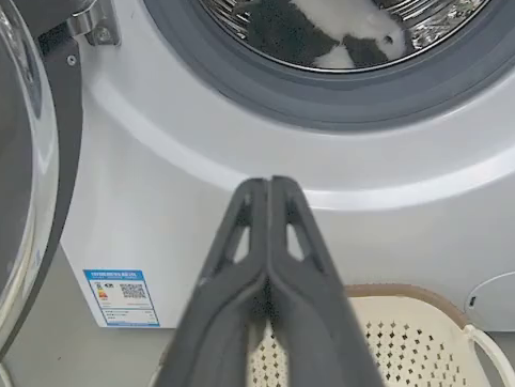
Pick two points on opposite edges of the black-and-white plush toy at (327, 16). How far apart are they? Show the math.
Physical size ≈ 18.4 cm
Opposite edges: (251, 3), (403, 29)
Size in the image = √((403 − 251)² + (29 − 3)²) = 154 px
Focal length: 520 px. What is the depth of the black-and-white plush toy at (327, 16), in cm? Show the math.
Distance = focal length × physical size / size in the image = 520 × 18.4 / 154 = 62.1 cm
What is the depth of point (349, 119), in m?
0.461
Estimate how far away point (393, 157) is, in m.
0.478
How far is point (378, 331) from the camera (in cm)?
55.4
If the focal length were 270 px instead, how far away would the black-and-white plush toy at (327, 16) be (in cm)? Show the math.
Distance = focal length × physical size / size in the image = 270 × 18.4 / 154 = 32.3 cm
